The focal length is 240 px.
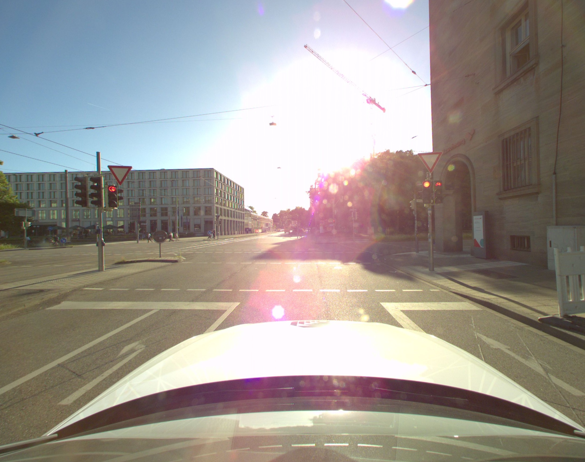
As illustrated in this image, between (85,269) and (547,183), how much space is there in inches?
672

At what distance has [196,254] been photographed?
620 inches

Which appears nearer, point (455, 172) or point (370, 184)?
point (455, 172)

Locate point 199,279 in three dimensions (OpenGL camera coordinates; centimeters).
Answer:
(-293, -151, -796)

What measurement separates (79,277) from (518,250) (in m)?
14.9

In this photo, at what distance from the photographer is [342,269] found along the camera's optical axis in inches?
376

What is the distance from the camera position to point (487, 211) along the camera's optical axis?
9.27 m

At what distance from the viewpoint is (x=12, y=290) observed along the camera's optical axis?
22.3 feet

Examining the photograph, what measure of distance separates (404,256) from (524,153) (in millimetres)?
6470

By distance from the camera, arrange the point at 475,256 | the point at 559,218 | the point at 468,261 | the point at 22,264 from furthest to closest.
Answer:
the point at 22,264
the point at 475,256
the point at 468,261
the point at 559,218

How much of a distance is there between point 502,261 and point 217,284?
1002cm

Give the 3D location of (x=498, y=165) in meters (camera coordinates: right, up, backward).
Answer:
(8.08, 2.53, -9.00)

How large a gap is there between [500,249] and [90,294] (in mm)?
13379

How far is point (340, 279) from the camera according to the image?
7.62 metres

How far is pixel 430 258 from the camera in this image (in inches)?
433

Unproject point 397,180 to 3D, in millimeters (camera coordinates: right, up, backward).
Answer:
(18004, 8535, -40301)

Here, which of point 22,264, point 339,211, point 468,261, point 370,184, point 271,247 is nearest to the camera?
point 468,261

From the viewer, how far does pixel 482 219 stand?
946cm

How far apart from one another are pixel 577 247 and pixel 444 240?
1050cm

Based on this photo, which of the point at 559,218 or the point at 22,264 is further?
the point at 22,264

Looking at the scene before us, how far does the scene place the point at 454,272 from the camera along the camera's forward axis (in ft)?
25.1

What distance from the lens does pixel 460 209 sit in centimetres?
1314

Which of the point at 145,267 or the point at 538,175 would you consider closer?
the point at 538,175
